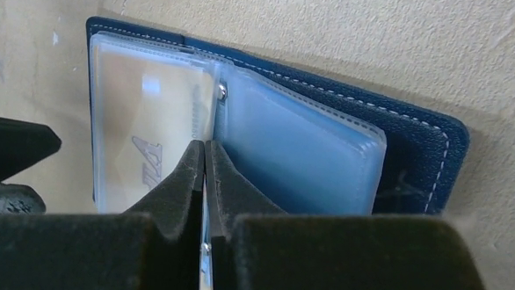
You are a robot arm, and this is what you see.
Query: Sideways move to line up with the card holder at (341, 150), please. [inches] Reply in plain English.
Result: 1.6 inches right or so.
